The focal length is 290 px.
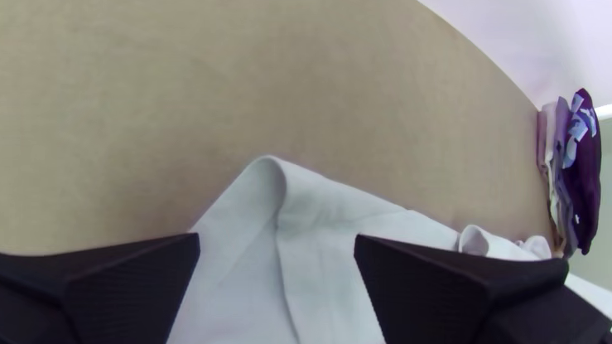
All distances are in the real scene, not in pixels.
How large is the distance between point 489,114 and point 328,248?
0.28m

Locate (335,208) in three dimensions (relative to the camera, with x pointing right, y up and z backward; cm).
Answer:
(1.6, -1.9, -14.9)

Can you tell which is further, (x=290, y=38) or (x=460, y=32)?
(x=460, y=32)

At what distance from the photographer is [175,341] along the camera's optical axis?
105 mm

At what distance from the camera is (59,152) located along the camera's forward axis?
3.74 inches

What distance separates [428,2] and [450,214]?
0.804ft

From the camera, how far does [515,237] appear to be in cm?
30.5

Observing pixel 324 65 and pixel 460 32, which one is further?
pixel 460 32

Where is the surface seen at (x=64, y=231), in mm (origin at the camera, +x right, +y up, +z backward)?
(-108, -28, -93)

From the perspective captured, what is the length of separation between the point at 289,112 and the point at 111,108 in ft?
0.31

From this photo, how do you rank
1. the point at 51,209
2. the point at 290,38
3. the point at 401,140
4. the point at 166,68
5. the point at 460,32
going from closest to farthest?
the point at 51,209 < the point at 166,68 < the point at 290,38 < the point at 401,140 < the point at 460,32

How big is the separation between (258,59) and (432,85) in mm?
162

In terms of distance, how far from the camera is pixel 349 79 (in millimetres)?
181

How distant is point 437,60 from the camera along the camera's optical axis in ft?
0.80

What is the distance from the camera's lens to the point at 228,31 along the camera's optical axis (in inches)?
5.64

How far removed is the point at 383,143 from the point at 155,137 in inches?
5.54

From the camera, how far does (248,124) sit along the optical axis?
143mm

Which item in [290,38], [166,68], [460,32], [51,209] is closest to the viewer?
[51,209]

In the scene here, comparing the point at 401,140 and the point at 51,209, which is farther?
the point at 401,140

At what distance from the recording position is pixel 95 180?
0.339 ft

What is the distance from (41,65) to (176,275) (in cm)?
12.7

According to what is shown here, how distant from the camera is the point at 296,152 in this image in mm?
154

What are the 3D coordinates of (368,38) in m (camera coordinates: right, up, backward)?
(0.049, 0.100, -0.196)
